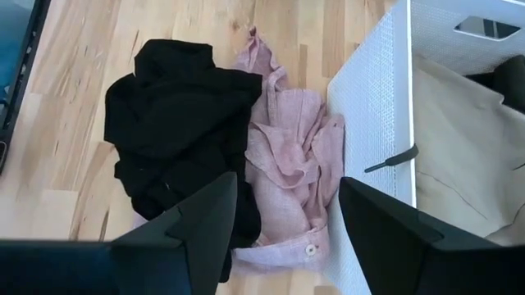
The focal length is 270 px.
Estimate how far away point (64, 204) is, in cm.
36.0
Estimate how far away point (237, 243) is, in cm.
30.5
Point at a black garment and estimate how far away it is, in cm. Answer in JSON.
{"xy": [179, 106], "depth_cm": 29.7}
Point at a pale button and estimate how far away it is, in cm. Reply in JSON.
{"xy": [310, 249], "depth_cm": 30.7}
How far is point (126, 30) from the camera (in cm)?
42.6
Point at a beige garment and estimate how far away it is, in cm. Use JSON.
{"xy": [469, 129], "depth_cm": 29.2}
